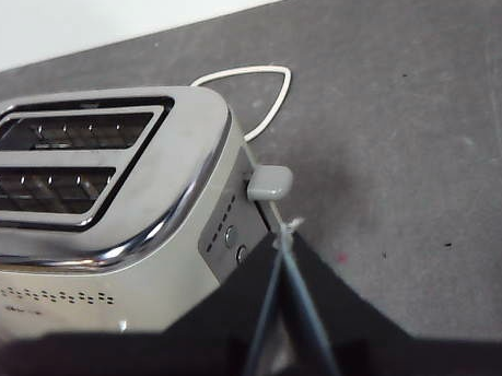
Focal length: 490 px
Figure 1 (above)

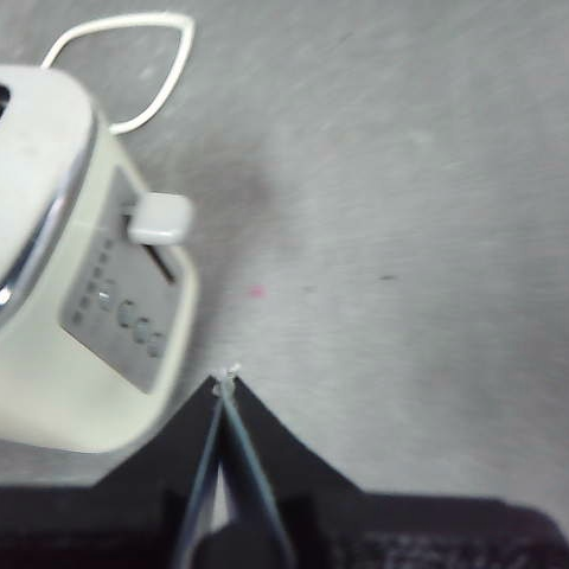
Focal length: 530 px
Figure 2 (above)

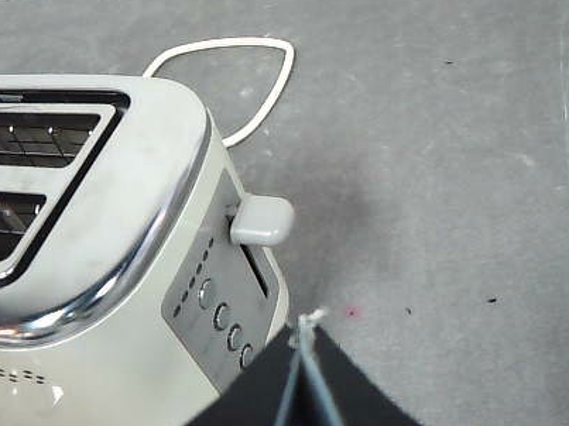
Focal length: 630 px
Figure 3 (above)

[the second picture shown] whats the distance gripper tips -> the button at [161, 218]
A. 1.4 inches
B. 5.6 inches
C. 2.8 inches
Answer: B
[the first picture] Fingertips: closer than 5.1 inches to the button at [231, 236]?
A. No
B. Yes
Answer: A
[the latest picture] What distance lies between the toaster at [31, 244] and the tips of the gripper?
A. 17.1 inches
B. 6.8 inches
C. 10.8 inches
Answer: B
